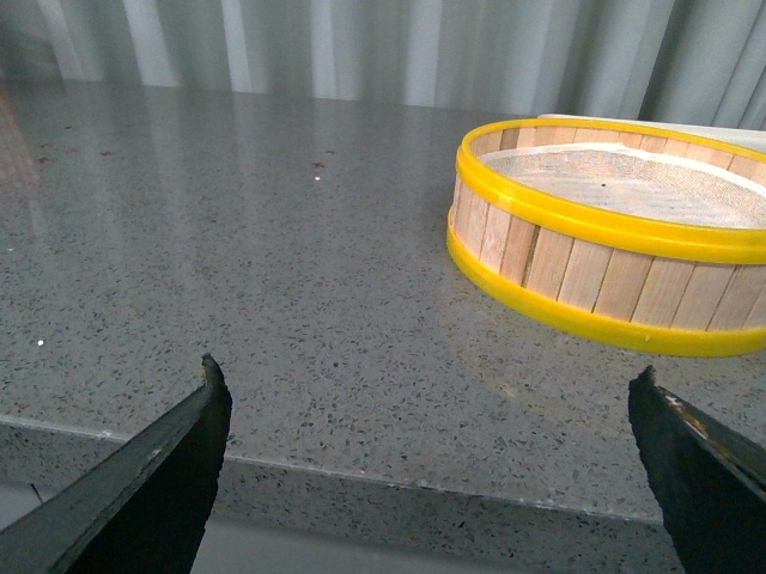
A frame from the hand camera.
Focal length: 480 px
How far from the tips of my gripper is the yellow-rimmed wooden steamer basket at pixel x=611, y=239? About 154mm.
